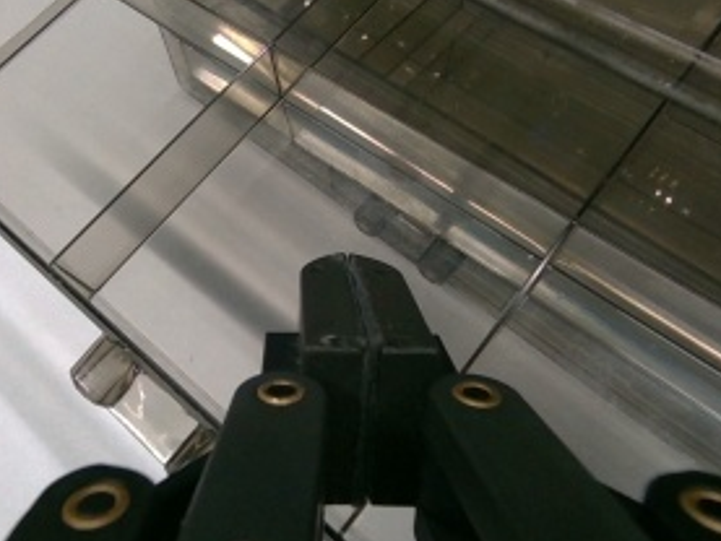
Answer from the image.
[INFO] the spot at x=139, y=256 observed depth: 7.6 inches
[INFO] the spot at x=488, y=323 camera depth: 7.3 inches
[INFO] the spot at x=303, y=243 depth value: 7.7 inches
[INFO] the spot at x=607, y=420 depth from viewpoint: 6.9 inches
[INFO] camera range to the spot at x=618, y=417: 6.9 inches
[INFO] estimated depth of the spot at x=688, y=456: 6.6 inches
[INFO] distance from camera to the spot at x=154, y=323: 7.2 inches
